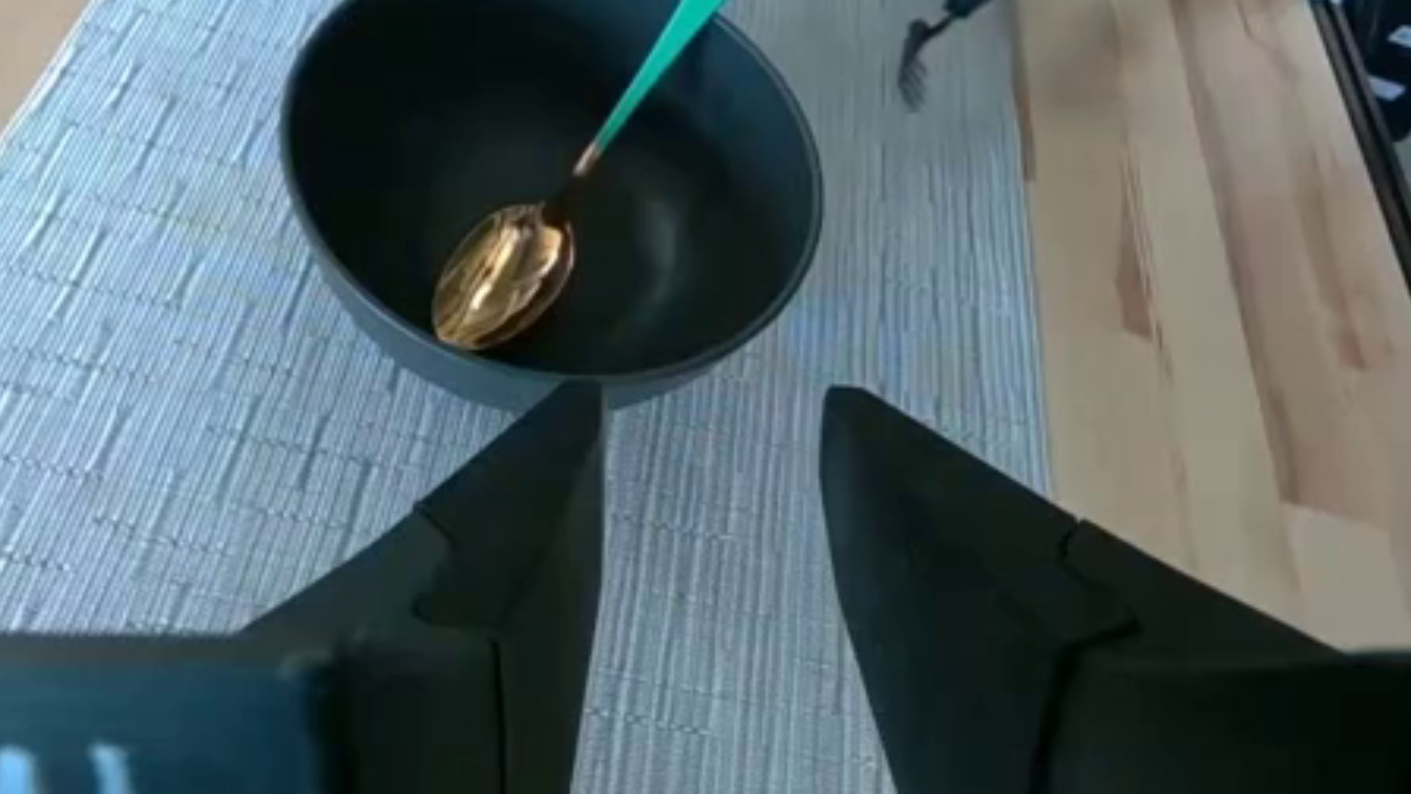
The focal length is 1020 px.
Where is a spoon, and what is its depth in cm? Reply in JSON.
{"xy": [511, 266], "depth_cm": 31.2}
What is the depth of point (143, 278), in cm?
31.6
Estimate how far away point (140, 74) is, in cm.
35.5
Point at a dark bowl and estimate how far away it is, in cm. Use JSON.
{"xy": [467, 64], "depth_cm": 33.9}
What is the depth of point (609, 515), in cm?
31.4
